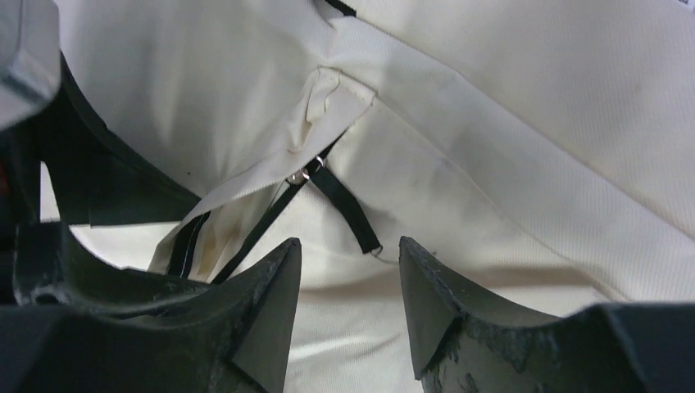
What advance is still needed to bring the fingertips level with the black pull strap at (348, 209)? 0.023 meters
